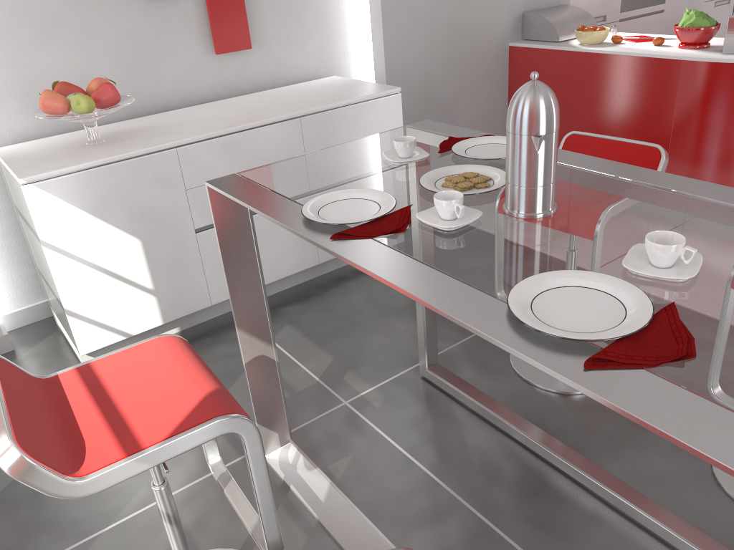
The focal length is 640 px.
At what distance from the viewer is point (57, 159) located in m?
2.53

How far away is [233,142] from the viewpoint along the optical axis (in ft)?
9.11

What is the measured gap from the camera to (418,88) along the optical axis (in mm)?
3889

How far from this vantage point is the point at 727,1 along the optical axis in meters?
5.64

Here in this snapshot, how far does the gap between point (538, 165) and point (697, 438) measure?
68 centimetres

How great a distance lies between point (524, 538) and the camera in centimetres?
181

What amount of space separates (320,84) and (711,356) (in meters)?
2.94

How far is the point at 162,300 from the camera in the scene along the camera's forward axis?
9.26 ft

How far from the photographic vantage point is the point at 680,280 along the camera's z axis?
3.41 feet

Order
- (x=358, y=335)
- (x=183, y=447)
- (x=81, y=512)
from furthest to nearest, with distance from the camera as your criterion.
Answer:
1. (x=358, y=335)
2. (x=81, y=512)
3. (x=183, y=447)

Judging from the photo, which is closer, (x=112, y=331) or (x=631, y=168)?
(x=631, y=168)

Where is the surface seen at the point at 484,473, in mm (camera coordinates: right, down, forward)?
(379, 637, 2042)

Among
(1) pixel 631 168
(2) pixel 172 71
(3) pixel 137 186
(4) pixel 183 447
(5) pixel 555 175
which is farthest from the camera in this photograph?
(2) pixel 172 71

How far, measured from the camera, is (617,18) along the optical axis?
480 centimetres

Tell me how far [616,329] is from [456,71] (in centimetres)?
340

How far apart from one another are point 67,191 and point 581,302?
2.10 m

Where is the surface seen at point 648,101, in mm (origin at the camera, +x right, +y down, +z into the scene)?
(1577, -974, 3563)

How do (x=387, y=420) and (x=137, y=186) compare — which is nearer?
(x=387, y=420)

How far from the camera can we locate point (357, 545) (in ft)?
5.93

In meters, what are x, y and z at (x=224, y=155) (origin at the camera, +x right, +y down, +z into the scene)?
(-0.62, -0.52, 2.77)

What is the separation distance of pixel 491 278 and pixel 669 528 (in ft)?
3.66

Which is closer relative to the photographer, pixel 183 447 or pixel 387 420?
pixel 183 447

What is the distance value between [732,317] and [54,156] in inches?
98.0
